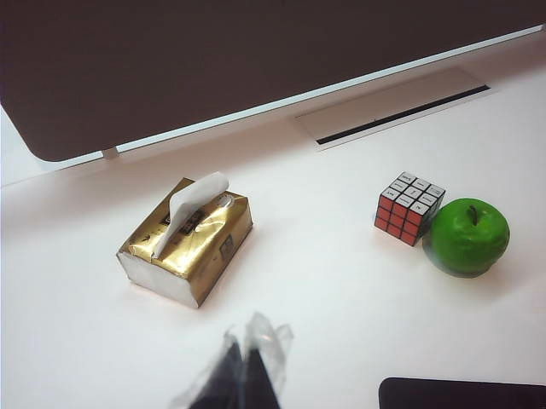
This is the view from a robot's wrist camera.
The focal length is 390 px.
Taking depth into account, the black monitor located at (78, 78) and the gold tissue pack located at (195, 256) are 12in apart.
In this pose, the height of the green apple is 3in.
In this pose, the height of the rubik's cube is 2in.
